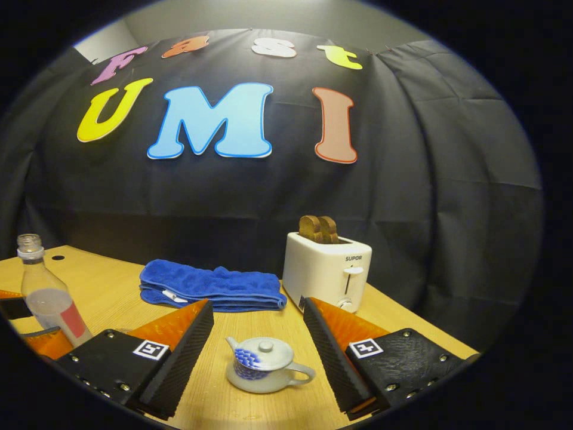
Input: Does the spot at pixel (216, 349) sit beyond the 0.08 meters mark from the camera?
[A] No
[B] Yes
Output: B
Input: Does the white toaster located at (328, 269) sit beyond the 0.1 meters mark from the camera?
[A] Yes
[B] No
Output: A
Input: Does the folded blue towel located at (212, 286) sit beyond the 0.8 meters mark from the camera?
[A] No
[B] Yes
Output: A
